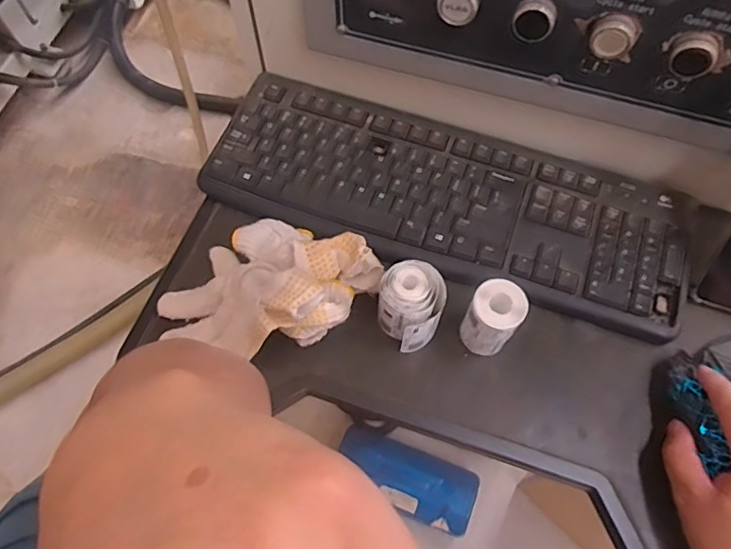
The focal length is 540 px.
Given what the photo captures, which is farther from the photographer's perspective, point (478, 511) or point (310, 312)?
point (478, 511)

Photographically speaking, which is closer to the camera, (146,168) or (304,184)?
(304,184)

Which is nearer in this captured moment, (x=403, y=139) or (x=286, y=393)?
(x=286, y=393)

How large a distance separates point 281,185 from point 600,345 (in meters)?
0.316

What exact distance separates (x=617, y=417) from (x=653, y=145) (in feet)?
0.781

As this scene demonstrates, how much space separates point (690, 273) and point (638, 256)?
47 millimetres

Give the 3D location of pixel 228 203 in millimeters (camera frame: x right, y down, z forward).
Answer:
(-128, -67, 509)

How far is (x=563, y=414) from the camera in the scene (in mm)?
440

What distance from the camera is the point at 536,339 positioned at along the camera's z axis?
0.463 m

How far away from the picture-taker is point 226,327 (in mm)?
436

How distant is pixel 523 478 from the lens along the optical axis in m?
1.434

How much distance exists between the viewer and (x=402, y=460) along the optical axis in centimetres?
141.1

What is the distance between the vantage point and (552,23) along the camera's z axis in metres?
0.383

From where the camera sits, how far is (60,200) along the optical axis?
5.952 ft

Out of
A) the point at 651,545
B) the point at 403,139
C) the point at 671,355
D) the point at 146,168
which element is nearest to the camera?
the point at 651,545

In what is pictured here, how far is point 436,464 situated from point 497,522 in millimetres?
226

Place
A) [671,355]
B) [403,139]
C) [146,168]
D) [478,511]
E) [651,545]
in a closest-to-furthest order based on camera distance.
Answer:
[651,545] < [671,355] < [403,139] < [478,511] < [146,168]

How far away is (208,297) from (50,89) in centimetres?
192.1

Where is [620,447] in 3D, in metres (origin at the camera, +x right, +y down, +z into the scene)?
(0.200, 0.135, 0.426)

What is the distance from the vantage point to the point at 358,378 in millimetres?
448

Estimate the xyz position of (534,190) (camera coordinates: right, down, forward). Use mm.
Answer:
(156, -77, 501)

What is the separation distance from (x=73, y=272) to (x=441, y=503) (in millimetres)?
1297

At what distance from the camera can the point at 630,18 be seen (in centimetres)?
36.9
